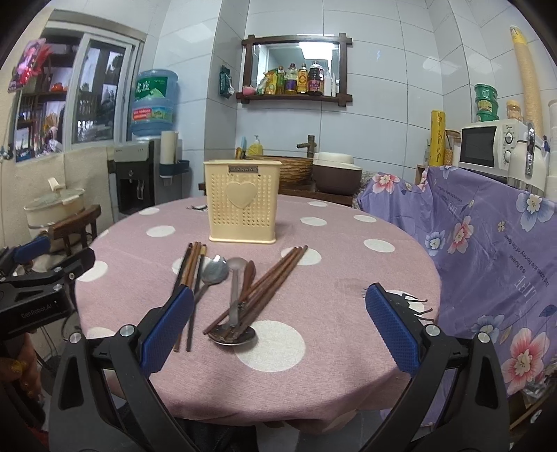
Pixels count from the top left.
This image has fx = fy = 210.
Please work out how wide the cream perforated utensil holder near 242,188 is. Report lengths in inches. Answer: 5.1
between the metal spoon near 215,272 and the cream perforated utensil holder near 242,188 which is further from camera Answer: cream perforated utensil holder
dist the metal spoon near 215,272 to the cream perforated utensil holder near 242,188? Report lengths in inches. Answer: 6.3
